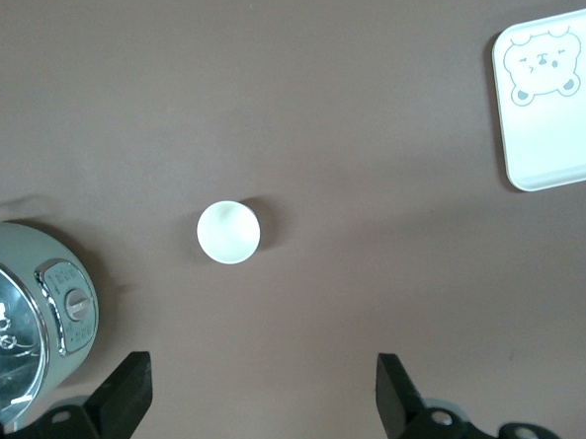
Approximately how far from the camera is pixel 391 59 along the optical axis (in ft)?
1.712

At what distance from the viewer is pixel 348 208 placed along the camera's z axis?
546mm

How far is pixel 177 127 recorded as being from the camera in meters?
0.530

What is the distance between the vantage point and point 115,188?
0.539m

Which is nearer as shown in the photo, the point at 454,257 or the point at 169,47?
the point at 169,47

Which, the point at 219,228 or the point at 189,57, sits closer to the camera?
the point at 219,228

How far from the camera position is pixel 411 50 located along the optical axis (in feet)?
1.708

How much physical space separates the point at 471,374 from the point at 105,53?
703mm

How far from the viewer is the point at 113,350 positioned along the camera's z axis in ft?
1.864

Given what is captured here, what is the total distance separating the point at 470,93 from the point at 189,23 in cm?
39.2

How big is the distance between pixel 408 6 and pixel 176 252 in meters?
0.463

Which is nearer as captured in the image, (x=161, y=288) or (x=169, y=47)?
(x=169, y=47)

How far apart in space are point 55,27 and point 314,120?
369mm

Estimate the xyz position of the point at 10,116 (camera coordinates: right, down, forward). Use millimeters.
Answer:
(-392, -142, 524)

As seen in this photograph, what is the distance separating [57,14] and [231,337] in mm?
507

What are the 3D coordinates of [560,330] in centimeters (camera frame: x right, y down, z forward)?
(40.2, 16.8, 57.1)

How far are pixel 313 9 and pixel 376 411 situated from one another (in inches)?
23.25

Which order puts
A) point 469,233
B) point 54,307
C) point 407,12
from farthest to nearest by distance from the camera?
point 469,233 > point 407,12 > point 54,307

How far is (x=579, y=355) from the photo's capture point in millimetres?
576

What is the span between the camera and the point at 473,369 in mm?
577

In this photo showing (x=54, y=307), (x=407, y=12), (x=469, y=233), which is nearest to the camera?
(x=54, y=307)

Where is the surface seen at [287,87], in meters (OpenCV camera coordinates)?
(-0.008, -0.180, 0.524)

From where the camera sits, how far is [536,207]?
0.548 metres
